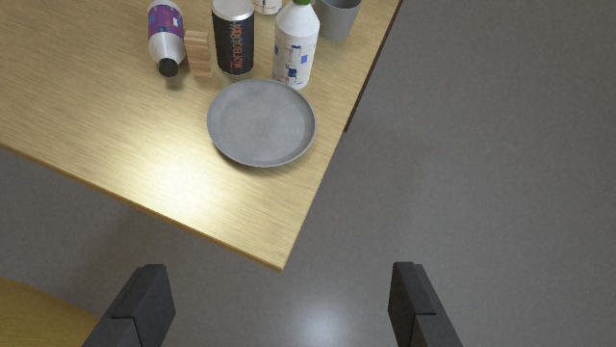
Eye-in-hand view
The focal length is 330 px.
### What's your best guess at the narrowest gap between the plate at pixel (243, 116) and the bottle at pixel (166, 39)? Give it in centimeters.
7.7

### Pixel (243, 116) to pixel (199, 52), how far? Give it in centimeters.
12.5

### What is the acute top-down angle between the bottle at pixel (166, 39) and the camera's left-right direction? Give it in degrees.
77

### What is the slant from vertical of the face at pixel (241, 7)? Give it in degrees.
90

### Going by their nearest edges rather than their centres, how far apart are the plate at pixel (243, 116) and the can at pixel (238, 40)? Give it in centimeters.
2.6

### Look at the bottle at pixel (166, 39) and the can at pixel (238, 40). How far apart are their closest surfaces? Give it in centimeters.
5.2

